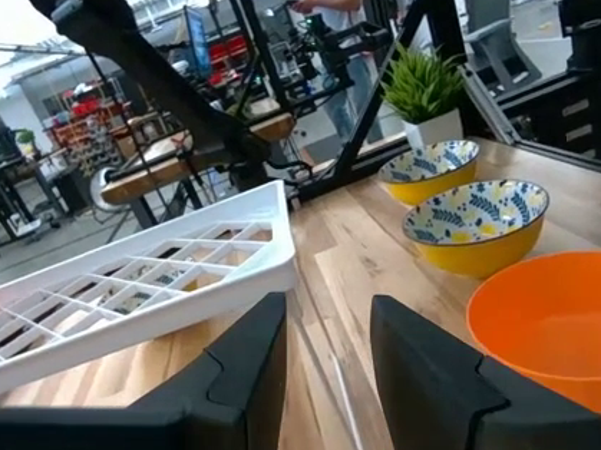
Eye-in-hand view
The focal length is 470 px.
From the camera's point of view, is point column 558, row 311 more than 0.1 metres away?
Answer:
yep
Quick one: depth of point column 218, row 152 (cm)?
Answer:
71.1 centimetres
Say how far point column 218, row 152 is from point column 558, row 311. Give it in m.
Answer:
0.522 metres
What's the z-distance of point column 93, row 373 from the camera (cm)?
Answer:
52.4 centimetres
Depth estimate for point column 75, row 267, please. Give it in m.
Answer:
0.334 metres
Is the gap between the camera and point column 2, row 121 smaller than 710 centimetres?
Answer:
yep
